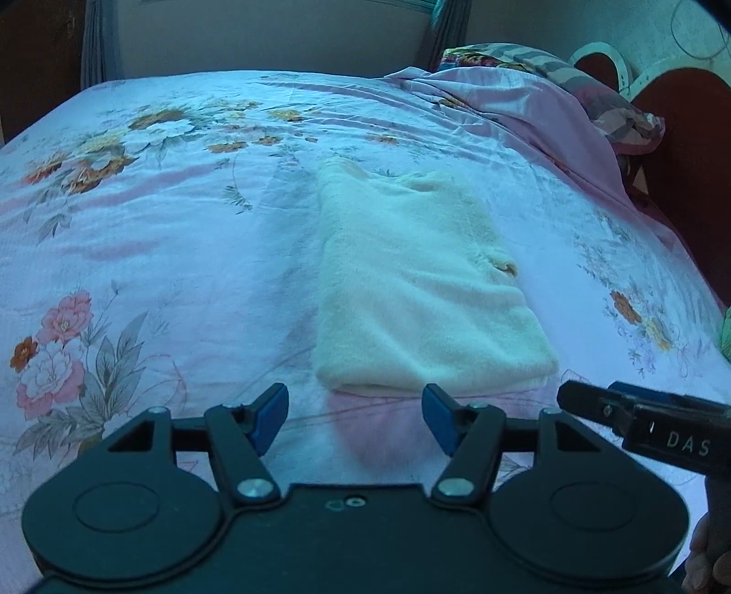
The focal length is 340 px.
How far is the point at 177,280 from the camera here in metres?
0.24

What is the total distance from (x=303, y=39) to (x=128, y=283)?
1.79m

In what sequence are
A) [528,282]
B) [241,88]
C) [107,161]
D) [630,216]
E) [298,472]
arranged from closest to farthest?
1. [298,472]
2. [528,282]
3. [107,161]
4. [630,216]
5. [241,88]

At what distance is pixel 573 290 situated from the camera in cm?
34.9

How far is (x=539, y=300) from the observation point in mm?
319

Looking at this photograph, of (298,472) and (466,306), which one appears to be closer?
(298,472)

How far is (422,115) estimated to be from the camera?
2.351 ft

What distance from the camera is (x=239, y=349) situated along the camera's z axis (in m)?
0.22

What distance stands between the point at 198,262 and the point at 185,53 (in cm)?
182.2

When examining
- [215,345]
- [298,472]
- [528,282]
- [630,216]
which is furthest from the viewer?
[630,216]

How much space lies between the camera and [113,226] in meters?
0.29

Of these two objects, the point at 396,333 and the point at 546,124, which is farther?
the point at 546,124

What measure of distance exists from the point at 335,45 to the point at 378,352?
1.87 metres

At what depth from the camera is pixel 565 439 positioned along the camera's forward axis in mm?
79

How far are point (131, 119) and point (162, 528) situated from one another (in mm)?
780

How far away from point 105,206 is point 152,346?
0.24m

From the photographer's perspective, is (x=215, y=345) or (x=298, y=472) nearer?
(x=298, y=472)

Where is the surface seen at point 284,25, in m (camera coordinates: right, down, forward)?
(-0.376, -1.479, 1.278)

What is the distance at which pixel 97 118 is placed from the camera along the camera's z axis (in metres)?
0.53

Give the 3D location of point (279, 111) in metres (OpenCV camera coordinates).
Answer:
(-0.153, -0.392, 0.581)

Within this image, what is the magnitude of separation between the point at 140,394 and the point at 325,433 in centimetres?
12.1

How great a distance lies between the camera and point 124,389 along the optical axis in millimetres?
180

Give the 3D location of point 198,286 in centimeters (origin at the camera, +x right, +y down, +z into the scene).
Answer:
(-12.3, -1.8, 24.3)
